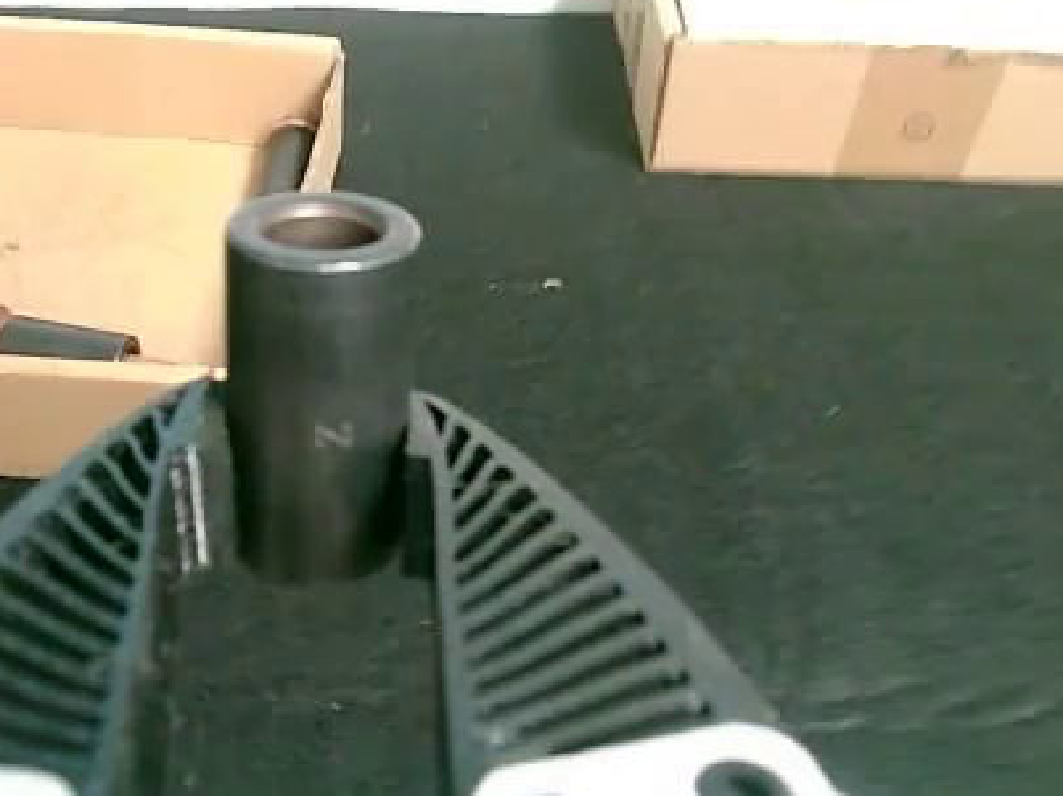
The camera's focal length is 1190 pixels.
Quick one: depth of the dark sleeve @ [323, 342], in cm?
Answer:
about 11 centimeters
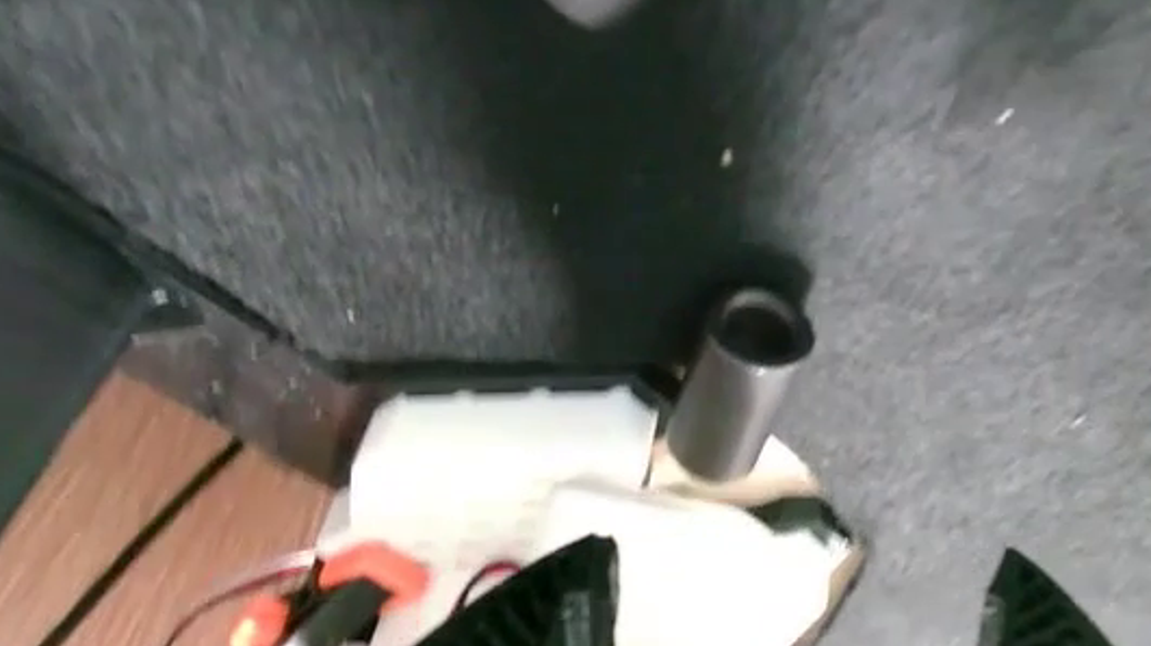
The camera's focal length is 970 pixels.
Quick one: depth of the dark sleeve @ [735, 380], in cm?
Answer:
about 15 centimeters
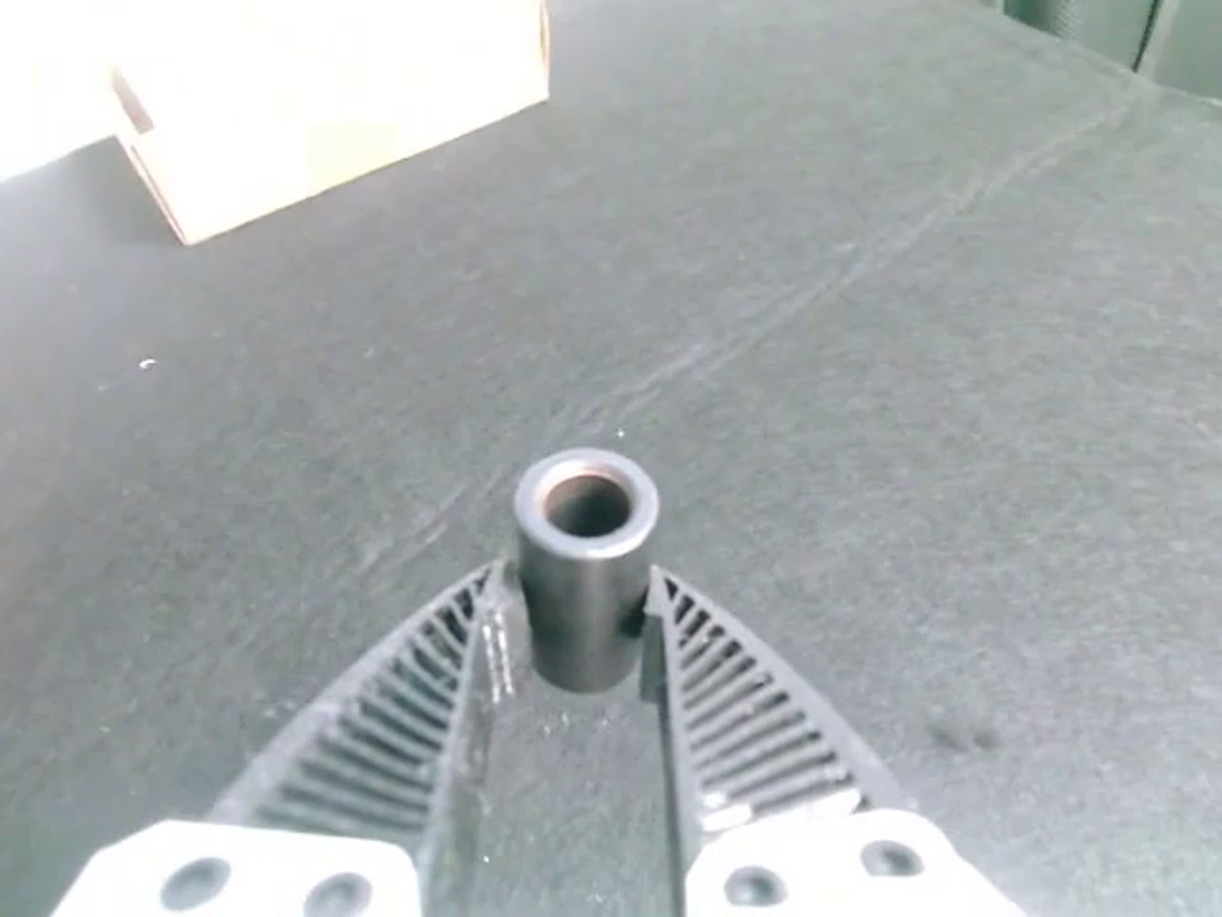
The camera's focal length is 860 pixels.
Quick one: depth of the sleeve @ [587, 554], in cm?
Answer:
about 11 centimeters
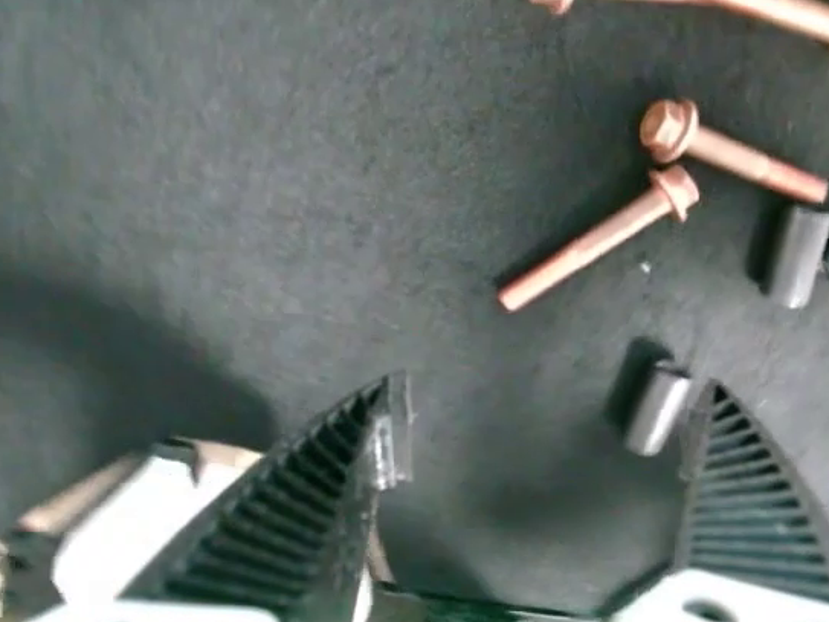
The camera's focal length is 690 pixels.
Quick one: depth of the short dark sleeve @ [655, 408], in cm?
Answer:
about 25 centimeters
